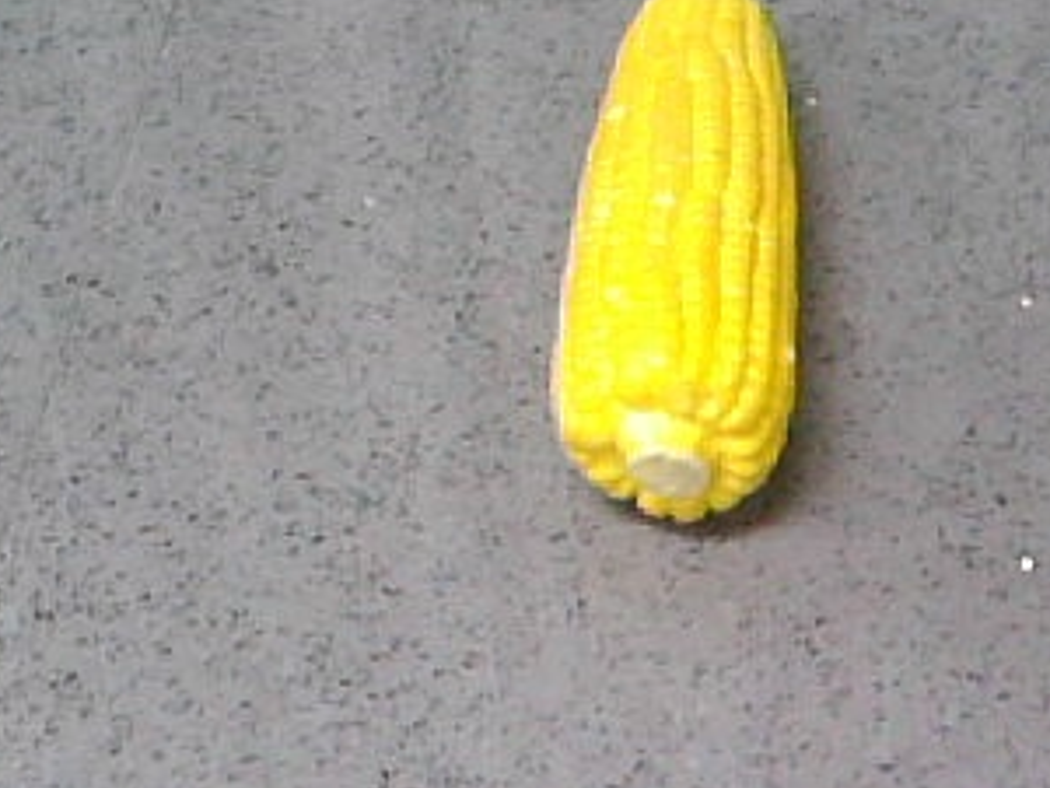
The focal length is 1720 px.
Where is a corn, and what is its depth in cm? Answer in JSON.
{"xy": [673, 358], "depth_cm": 34.7}
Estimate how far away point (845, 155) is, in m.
0.453
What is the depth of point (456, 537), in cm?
37.5
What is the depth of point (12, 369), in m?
0.400
